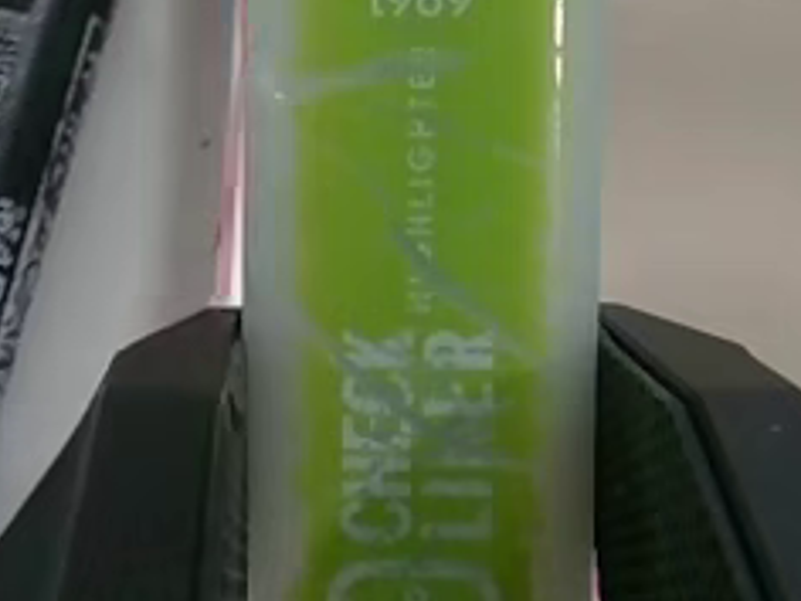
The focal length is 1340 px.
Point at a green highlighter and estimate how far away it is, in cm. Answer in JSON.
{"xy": [425, 205], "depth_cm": 8.8}
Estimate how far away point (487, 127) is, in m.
0.09
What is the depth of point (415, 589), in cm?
8.7
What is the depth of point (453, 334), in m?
0.09
